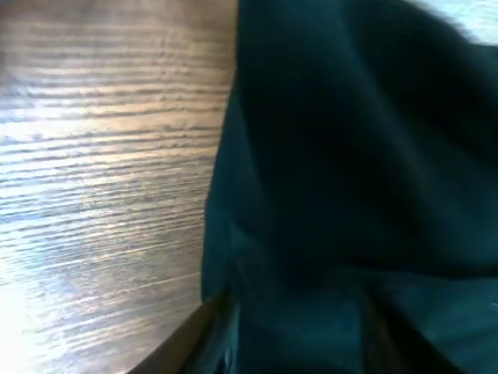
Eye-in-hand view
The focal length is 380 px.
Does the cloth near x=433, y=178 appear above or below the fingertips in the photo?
above
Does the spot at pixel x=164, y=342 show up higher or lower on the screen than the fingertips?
lower
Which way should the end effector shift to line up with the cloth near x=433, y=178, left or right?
right
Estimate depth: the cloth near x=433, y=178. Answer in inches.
7 inches
